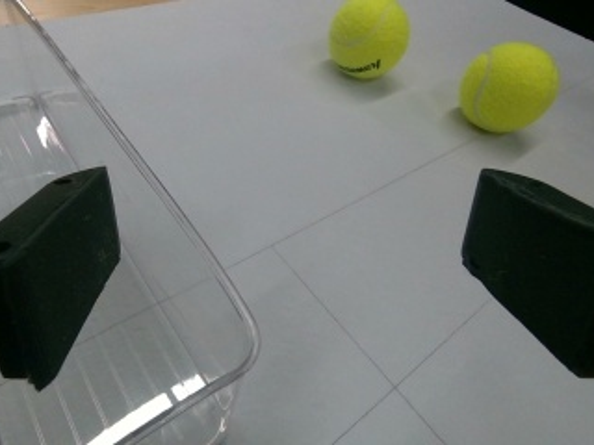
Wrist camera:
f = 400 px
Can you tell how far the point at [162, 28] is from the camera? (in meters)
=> 0.359 m
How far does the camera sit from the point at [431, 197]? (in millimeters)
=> 275 mm
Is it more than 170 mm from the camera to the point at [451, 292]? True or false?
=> true
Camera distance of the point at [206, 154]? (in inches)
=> 10.1 in
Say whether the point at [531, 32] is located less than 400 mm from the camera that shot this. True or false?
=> false
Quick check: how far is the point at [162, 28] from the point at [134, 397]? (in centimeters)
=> 32.6 cm
